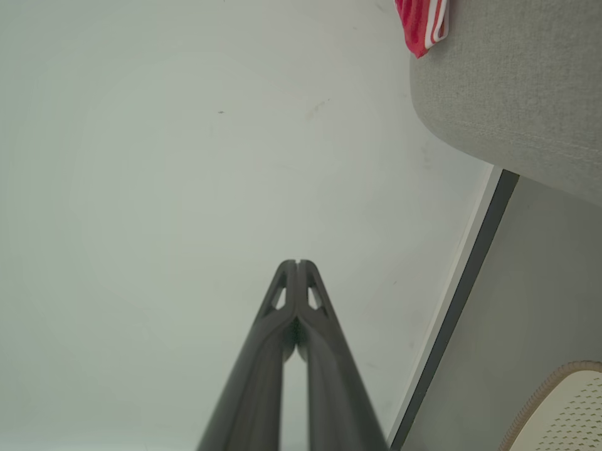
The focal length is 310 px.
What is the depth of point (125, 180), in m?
0.57
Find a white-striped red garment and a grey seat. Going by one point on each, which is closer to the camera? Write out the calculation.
White-striped red garment: pixel (426, 36), depth ≈ 26.8 cm
Grey seat: pixel (557, 86), depth ≈ 17.4 cm
Depths: 17.4 < 26.8
Closer: grey seat
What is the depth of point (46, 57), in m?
0.47
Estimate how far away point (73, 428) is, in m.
0.90
